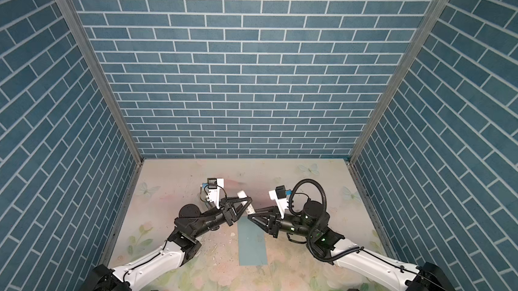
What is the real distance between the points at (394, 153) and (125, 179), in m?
1.261
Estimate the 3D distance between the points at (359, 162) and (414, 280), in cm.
89.5
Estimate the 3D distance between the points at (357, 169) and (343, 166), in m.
0.091
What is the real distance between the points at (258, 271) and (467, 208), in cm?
67.8
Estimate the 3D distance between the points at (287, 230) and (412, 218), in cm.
54.7
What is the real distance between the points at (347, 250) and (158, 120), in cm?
96.2
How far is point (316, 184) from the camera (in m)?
0.545
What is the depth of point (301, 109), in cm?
104.2
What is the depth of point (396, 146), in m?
0.940
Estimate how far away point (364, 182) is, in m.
1.188
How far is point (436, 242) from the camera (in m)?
0.753
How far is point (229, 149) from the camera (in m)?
1.230
